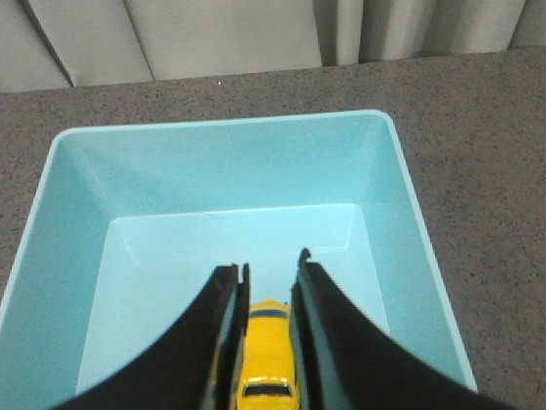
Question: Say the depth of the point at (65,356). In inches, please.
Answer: 12.4 in.

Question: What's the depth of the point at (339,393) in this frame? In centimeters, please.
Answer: 7.0 cm.

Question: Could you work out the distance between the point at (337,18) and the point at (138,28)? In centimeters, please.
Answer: 20.7 cm.

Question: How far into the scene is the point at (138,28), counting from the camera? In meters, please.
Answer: 0.485 m.

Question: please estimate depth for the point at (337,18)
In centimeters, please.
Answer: 50.5 cm.

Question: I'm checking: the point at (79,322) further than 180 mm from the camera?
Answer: Yes.

